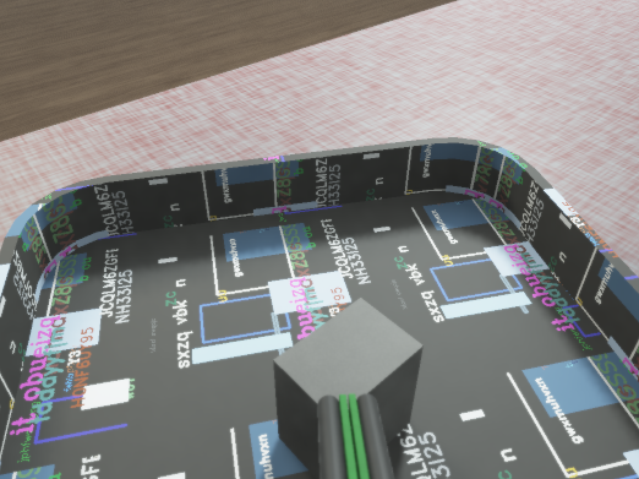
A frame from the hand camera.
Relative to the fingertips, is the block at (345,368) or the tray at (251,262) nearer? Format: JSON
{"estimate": "block"}

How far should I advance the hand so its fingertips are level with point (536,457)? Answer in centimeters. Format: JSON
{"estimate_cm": 2.9}

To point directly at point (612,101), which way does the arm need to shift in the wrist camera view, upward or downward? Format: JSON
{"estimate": "up"}

